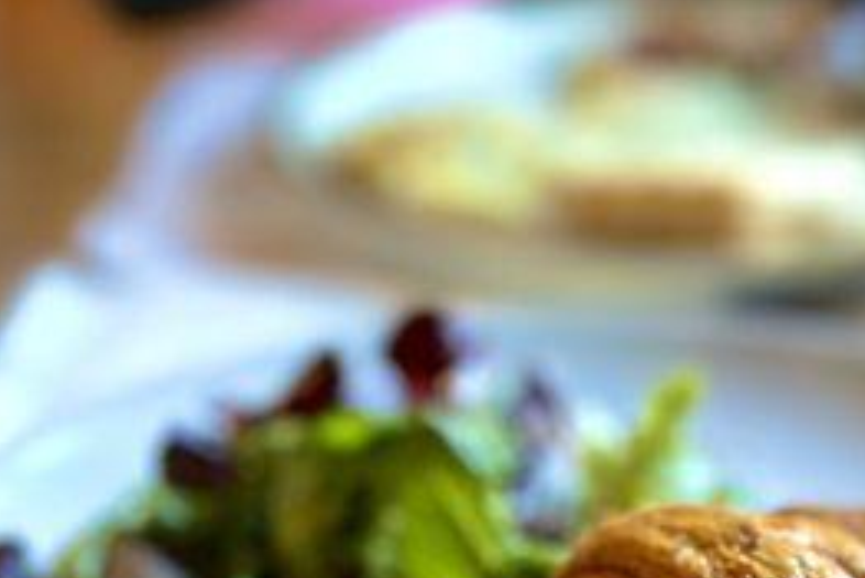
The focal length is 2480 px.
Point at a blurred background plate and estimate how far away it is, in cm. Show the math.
Position in the image: (506, 77)
Endpoints: (295, 71), (843, 289)
Size in the image = √((843 - 295)² + (289 - 71)²) = 590 px
True size ≈ 18.7 cm
Depth = focal length · true size / size in the image = 2480 · 18.7 / 590 = 78.6 cm
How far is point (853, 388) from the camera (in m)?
0.56
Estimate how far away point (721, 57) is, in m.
0.83
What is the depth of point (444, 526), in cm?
48.4
